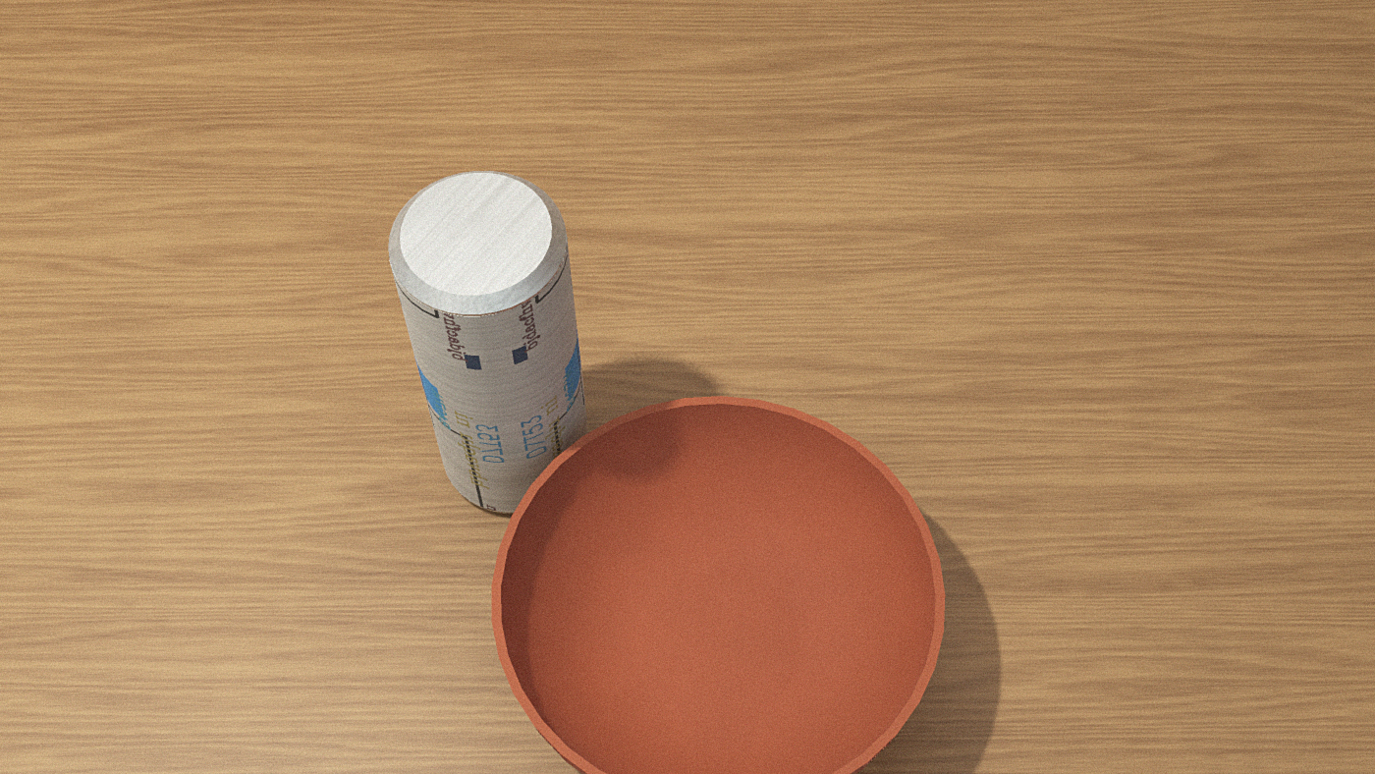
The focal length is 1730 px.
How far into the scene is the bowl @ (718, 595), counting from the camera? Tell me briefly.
Estimated at 593 millimeters.
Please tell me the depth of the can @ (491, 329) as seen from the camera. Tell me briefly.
That's 510 millimeters.
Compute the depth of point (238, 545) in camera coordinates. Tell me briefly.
609 millimeters, roughly.
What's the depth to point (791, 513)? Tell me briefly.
About 599 millimeters from the camera.
